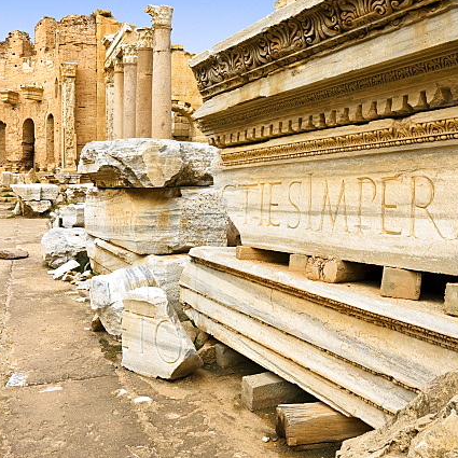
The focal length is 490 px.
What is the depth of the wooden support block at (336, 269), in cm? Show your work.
Edges: (305, 266), (365, 276)
Physical span ≈ 27.9 cm
Apparent span = sqrt((365 - 305)^2 + (276 - 266)^2) = 61 px
Depth = focal length * physical span / apparent span = 490 * 27.9 / 61 = 224.1 cm
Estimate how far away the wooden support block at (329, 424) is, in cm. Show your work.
Edges: (276, 430), (368, 425)
Physical span ≈ 37.5 cm
Apparent span = sqrt((368 - 276)^2 + (430 - 425)^2) = 92 px
Depth = focal length * physical span / apparent span = 490 * 37.5 / 92 = 199.7 cm
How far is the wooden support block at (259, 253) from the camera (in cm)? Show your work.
Edges: (235, 251), (288, 258)
Physical span ≈ 31.6 cm
Apparent span = sqrt((288 - 235)^2 + (258 - 251)^2) = 53 px
Depth = focal length * physical span / apparent span = 490 * 31.6 / 53 = 292.2 cm
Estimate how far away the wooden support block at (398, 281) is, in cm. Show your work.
Edges: (381, 281), (421, 286)
Physical span ≈ 15.8 cm
Apparent span = sqrt((421 - 381)^2 + (286 - 281)^2) = 40 px
Depth = focal length * physical span / apparent span = 490 * 15.8 / 40 = 193.6 cm
